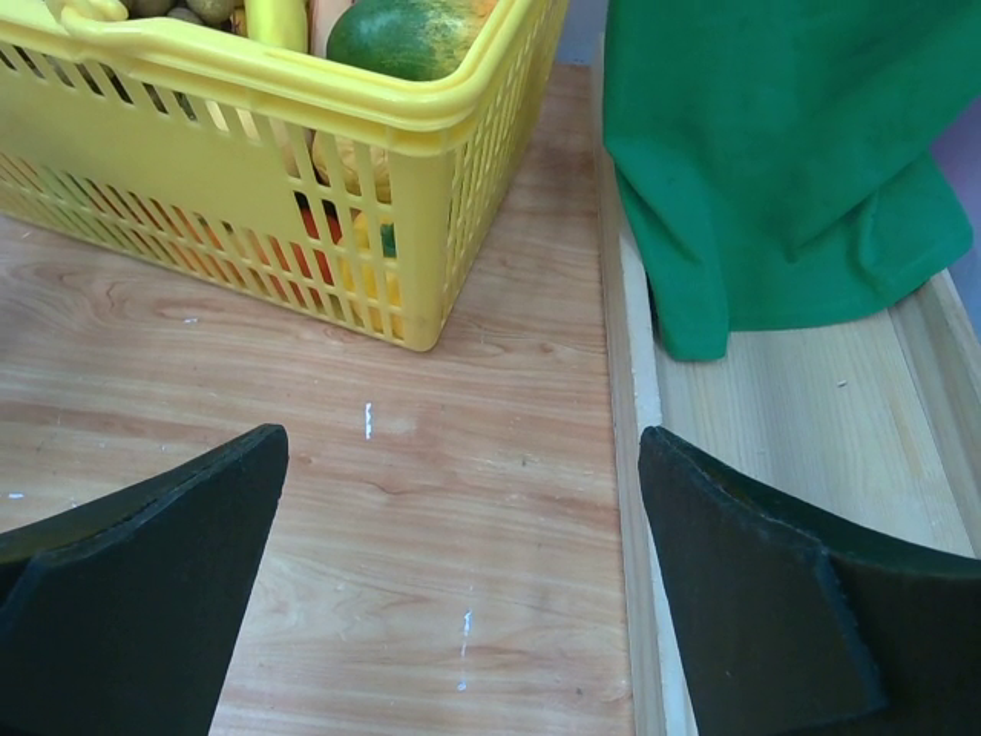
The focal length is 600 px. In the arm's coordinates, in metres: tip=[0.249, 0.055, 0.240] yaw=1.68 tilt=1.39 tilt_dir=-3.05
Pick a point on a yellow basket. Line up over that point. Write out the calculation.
Yellow basket: pixel (155, 137)
Where the gripper would land: (454, 594)
Error right in the image ≈ -0.148 m
Error up in the image ≈ 0.179 m
Image right, in the arm's axes = (cos(yaw), sin(yaw)) = (cos(1.68), sin(1.68)) = (-0.109, 0.994)
Image up, in the arm's axes = (-sin(yaw), cos(yaw)) = (-0.994, -0.109)
Move = error right × image right + error up × image up = -0.148 × (-0.109, 0.994) + 0.179 × (-0.994, -0.109) = (-0.162, -0.167) m
New position = tip + move = (0.249, 0.055) + (-0.162, -0.167) = (0.087, -0.112) m
Distance to move = √((-0.162)² + (-0.167)²) = 0.233 m
Lined up to begin with (within 0.02 m)? 0.233 ≥ 0.02, so no
